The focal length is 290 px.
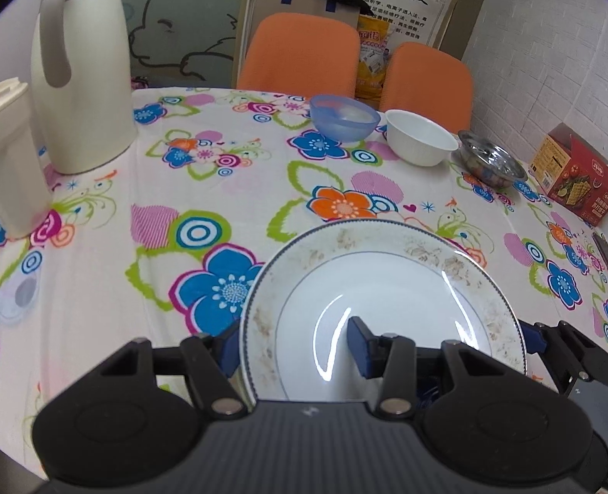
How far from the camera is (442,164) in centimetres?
39.7

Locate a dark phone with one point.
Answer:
(604, 251)

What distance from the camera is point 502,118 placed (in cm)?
83.8

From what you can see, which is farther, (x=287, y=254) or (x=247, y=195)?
(x=247, y=195)

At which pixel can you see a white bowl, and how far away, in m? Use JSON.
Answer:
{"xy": [419, 143], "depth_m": 0.326}

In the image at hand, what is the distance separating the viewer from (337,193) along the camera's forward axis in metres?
0.29

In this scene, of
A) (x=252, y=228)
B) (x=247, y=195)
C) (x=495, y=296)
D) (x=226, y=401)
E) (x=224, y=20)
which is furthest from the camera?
(x=224, y=20)

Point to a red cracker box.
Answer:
(573, 177)

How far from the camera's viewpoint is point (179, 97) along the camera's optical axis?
413 mm

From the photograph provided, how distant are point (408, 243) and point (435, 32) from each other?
1433mm

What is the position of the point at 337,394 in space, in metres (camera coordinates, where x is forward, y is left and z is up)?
(0.138, -0.017, -0.079)

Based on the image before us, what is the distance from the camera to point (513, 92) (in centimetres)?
75.0

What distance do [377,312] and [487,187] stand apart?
35.6cm

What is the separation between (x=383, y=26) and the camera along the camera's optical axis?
980 millimetres

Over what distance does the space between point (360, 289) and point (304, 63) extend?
2.716 feet

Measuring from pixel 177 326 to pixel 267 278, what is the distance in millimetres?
78

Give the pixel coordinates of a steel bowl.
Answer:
(491, 162)

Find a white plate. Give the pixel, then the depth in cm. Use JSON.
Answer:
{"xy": [381, 289], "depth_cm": 17.8}

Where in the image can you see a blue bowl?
(342, 118)

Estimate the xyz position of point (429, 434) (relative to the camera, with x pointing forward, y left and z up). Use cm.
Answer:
(4.7, -2.6, -3.9)

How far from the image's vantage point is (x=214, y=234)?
22.9 centimetres

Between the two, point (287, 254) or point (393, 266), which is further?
point (393, 266)

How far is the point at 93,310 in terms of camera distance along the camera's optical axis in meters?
0.16
